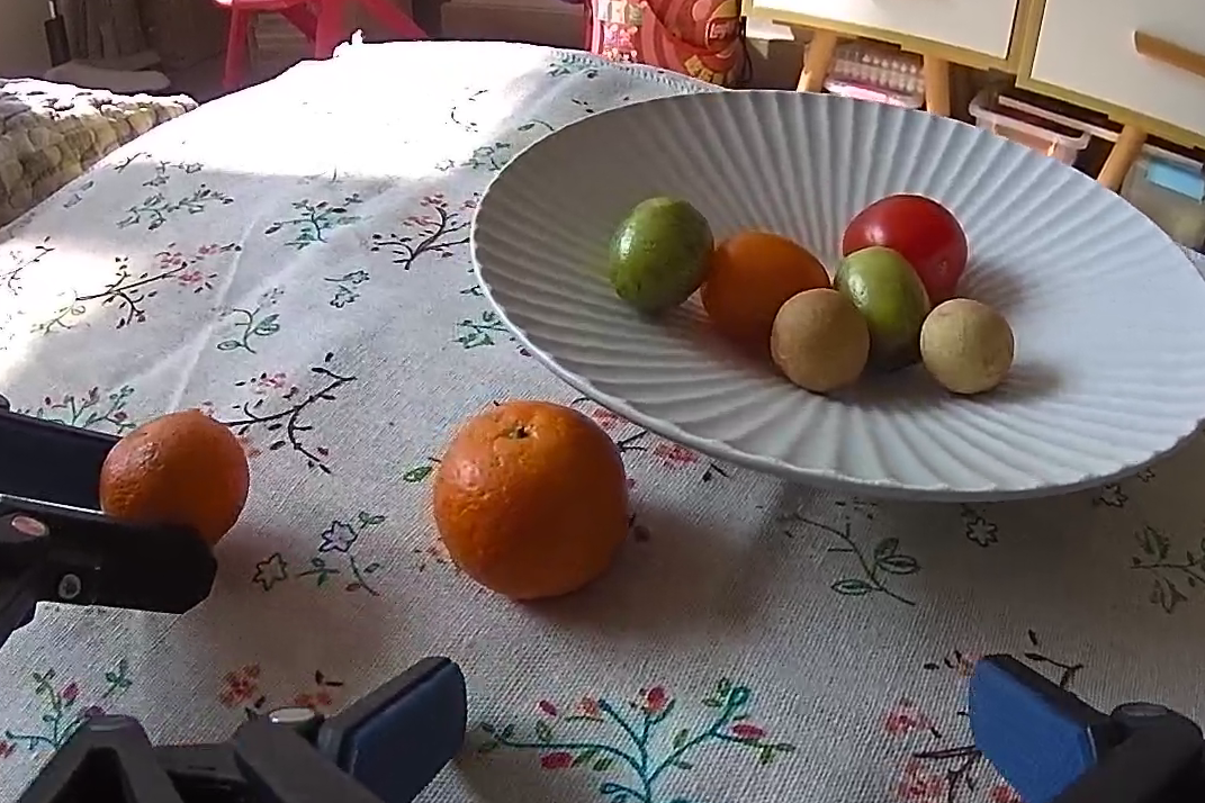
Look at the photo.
1. Horizontally in the photo, is the path from the larger smooth orange near x=532, y=495 to the red tomato near x=914, y=226 to the right or to the left?
Right
2. The small orange fruit near x=182, y=465 is fixed in place. Closer to the camera or farther from it: which way does the red tomato near x=914, y=226 have to go to reach it?
Closer
3. With the gripper camera view in mind, would the larger smooth orange near x=532, y=495 be narrower than 2 cm?
No
4. Answer right or left: where is the red tomato near x=914, y=226 relative to the small orange fruit near x=182, y=465 in the photo?
Right
5. Picture the camera frozen in place: which way must the white ribbed plate near x=1114, y=317 move to reach the horizontal centre of the image?
Left
6. hey, quick one: if someone slid the red tomato near x=914, y=226 over to the larger smooth orange near x=532, y=495, would it be getting closer to the camera or farther from it?
Closer
7. To be at the white ribbed plate near x=1114, y=317, must the small orange fruit near x=182, y=465 go farther from the camera or closer to it?
Farther
